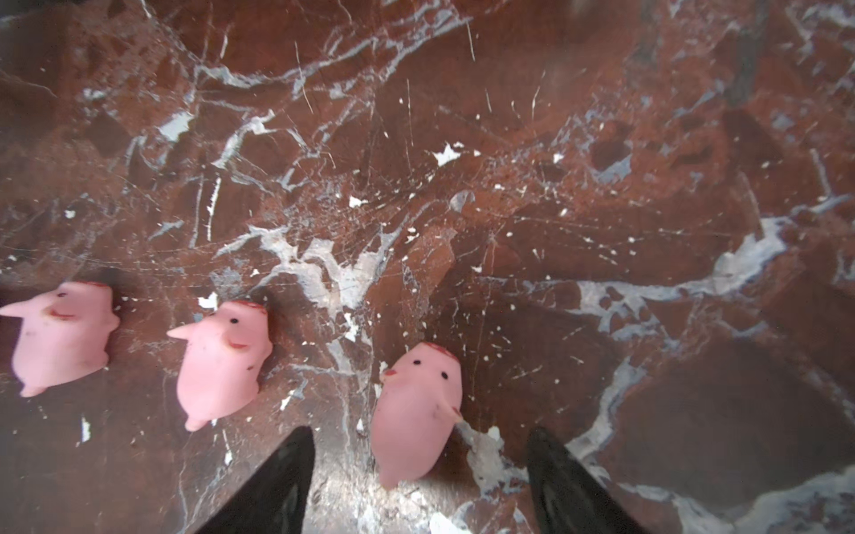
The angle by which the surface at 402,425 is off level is 8 degrees.
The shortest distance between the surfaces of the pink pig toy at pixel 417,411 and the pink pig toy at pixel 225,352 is 5.5 cm.
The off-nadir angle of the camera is 11 degrees.
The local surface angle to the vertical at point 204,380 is 84 degrees.
